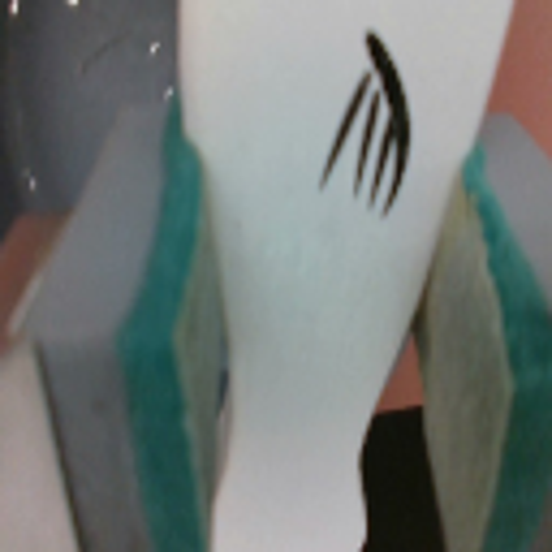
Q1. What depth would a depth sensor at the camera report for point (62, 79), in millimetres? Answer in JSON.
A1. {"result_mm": 196}

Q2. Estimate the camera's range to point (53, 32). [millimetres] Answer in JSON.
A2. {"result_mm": 192}

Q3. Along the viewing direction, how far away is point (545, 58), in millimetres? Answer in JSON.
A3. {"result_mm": 143}

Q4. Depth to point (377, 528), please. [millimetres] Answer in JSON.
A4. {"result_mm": 225}

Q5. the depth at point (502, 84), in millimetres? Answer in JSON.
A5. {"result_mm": 144}

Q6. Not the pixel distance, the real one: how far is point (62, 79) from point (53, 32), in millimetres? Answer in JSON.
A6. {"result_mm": 13}

